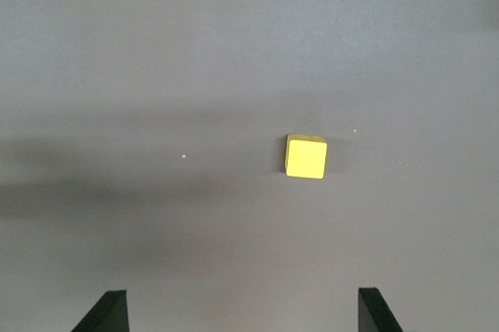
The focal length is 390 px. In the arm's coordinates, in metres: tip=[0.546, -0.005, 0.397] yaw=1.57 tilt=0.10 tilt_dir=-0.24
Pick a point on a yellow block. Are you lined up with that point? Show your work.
Yellow block: at (305, 157)
Where the gripper would land: (265, 136)
Gap right in the picture: about 0.054 m
Gap up in the picture: about -0.022 m
Picture right, in the arm's axes = (cos(yaw), sin(yaw)) = (cos(1.57), sin(1.57)) = (0.001, 1.000)
Picture up, in the arm's axes = (-sin(yaw), cos(yaw)) = (-1.000, 0.001)
Move = gap right * picture right + gap up * picture up = 0.054 * (0.001, 1.000) + (-0.022) * (-1.000, 0.001) = (0.022, 0.054) m
New position = tip + move = (0.546, -0.005) + (0.022, 0.054) = (0.568, 0.049) m
Distance to move = sqrt(0.022^2 + 0.054^2) = 0.058 m
Lined up (within 0.02 m)? 0.058 >= 0.02, so no
